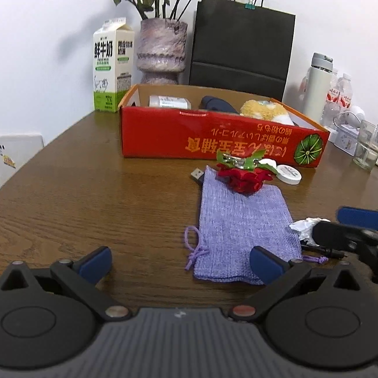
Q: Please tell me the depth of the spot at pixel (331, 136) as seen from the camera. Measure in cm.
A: About 51.8 cm from the camera.
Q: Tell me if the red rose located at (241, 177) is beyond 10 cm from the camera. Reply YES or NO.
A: YES
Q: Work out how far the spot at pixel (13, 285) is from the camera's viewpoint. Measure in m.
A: It's about 0.063 m away.
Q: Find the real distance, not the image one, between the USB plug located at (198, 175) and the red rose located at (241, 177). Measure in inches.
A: They're about 2.2 in apart.
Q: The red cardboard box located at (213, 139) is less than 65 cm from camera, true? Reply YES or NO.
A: YES
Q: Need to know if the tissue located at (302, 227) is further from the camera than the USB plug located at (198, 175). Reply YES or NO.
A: NO
